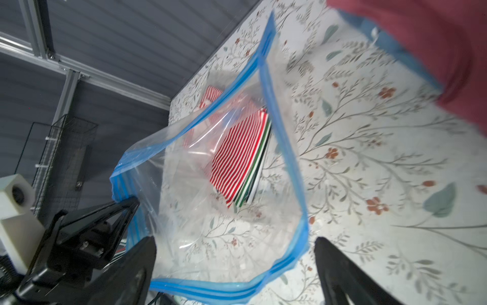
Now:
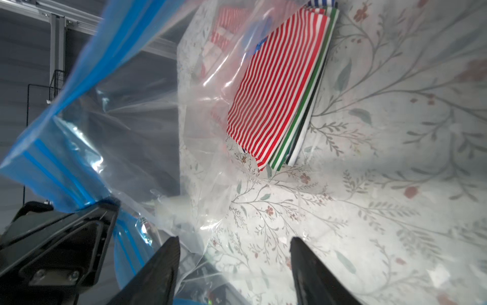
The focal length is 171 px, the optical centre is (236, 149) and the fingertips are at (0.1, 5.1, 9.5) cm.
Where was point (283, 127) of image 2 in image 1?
[243, 175]
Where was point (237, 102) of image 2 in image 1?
[216, 156]
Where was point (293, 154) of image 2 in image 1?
[251, 195]
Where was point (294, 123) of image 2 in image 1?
[250, 173]
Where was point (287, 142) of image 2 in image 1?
[246, 186]
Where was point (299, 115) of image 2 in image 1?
[253, 167]
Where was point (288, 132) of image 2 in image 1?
[246, 179]
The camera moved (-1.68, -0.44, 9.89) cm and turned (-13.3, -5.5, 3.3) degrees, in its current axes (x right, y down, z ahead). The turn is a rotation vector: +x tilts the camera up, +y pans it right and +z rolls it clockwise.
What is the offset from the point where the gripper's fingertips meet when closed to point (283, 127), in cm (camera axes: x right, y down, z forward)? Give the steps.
Match in image 1: (243, 175)
Lens distortion: small
With the camera's turn undone = (243, 175) rotated by (13.3, 5.5, -3.3) degrees = (260, 134)
Disparity in x = 260 - 283 = -23 px
Pixels from centre = 260 - 236 = 24 px
Depth = (focal length · move right - pixels from centre · move ahead) / disparity = (171 · (-1.68) - 24 · 9.89) / (-23) = (-287.28 - 237.36) / (-23) = -524.64 / (-23) = 22.8 cm
Right of the camera ≈ 6.3 cm
Down from the camera ≈ -2.7 cm
From the fingertips = (right, down, depth) - fingertips = (6.3, -2.7, 22.8) - (0.1, 5.1, 9.5) = (6.2, -7.8, 13.3) cm
Would the fingertips close on that exact spot? no
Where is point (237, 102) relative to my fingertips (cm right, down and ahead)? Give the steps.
Match in image 1: (216, 156)
Lens distortion: small, but non-square pixels can throw off triangulation
Depth ≈ 31.7 cm
Right of the camera ≈ 0.2 cm
Down from the camera ≈ -8.1 cm
From the fingertips = (right, down, depth) - fingertips = (0.2, -8.1, 31.7) - (0.1, 5.1, 9.5) = (0.1, -13.2, 22.2) cm
Would the fingertips close on that exact spot? no
